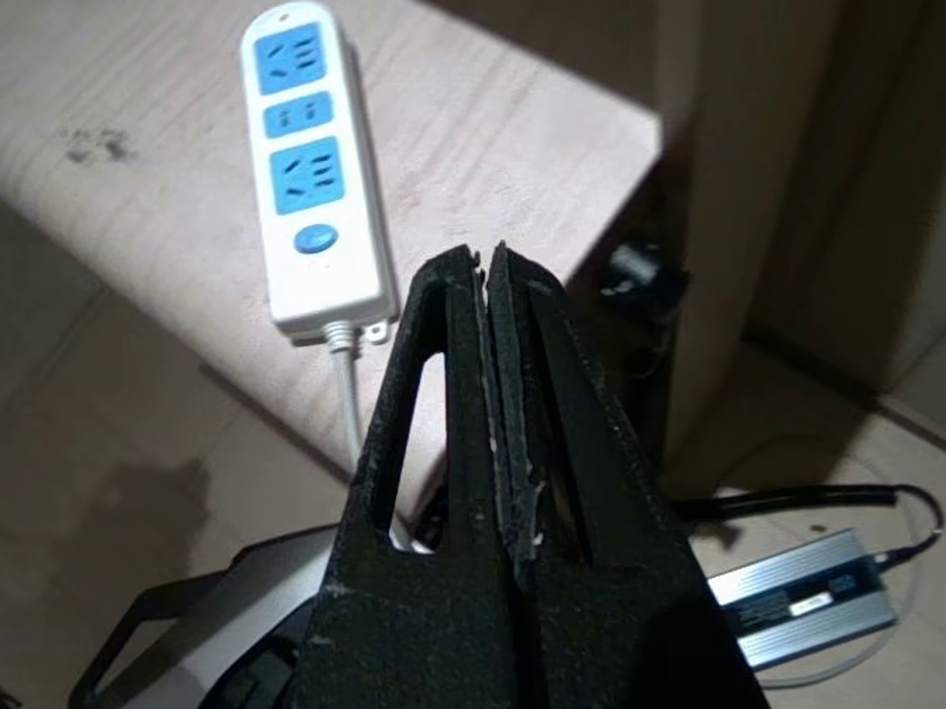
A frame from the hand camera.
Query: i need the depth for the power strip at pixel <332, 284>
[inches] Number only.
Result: 15.4
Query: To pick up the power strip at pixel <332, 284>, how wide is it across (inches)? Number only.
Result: 2.2
